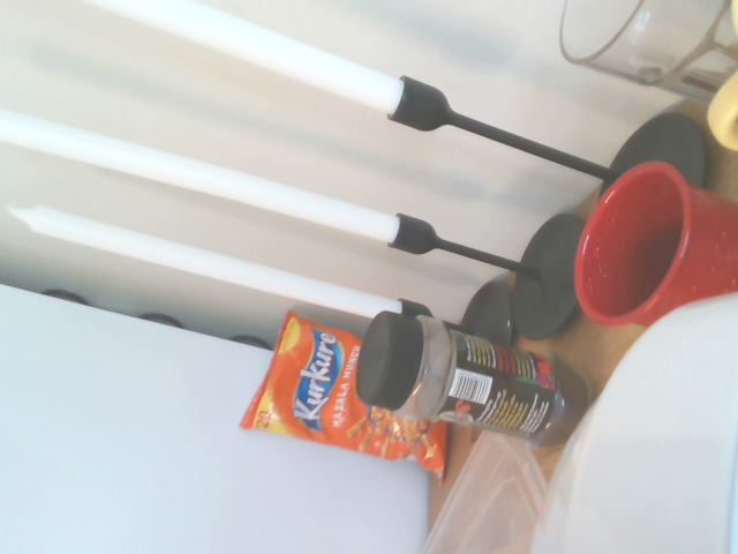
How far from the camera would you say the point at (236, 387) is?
approx. 74.0 centimeters
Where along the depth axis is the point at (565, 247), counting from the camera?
approx. 54.2 centimeters
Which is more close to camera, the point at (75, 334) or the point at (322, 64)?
the point at (322, 64)
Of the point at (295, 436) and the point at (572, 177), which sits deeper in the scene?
the point at (295, 436)
